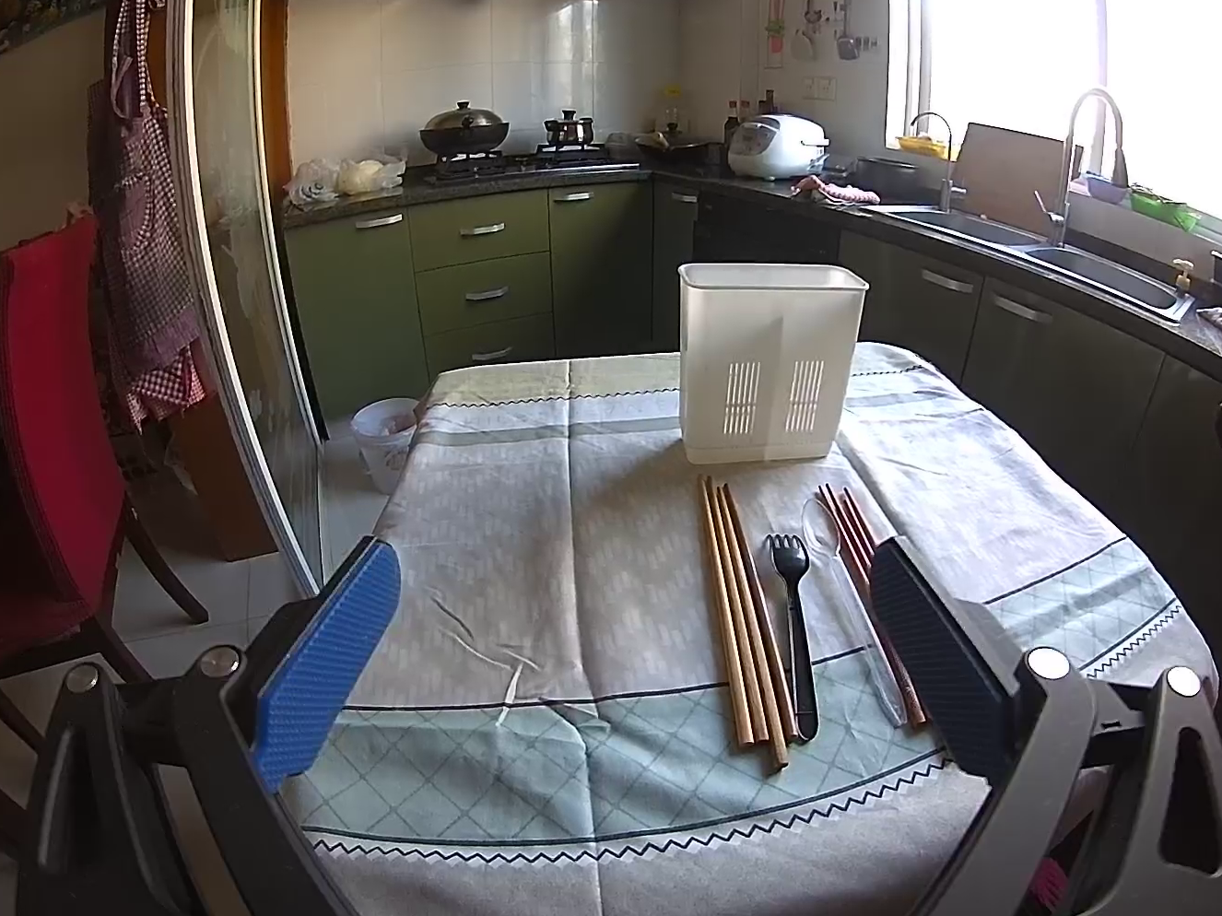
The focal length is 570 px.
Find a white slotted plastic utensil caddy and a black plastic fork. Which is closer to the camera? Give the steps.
White slotted plastic utensil caddy: pixel (771, 373), depth ≈ 43.2 cm
Black plastic fork: pixel (796, 627), depth ≈ 31.0 cm
Compare the depths: 31.0 < 43.2
Closer to the camera: black plastic fork
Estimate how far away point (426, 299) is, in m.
1.738
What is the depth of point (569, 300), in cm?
198.7
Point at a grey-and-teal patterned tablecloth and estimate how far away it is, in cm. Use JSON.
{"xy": [499, 567], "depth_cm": 36.5}
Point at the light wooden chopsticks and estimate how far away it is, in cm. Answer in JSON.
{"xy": [744, 622], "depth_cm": 31.8}
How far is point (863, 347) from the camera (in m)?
0.696
